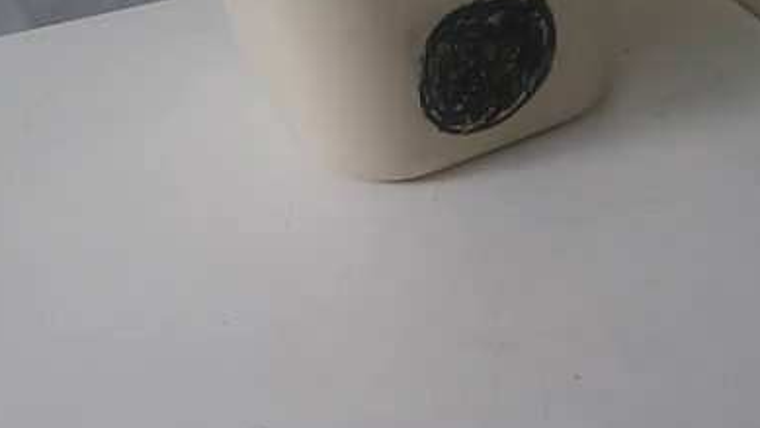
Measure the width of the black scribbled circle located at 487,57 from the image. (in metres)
I'd estimate 0.069 m.
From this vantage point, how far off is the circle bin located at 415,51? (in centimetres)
Roughly 41.4 cm.
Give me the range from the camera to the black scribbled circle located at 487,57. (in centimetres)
43.0 cm from the camera.
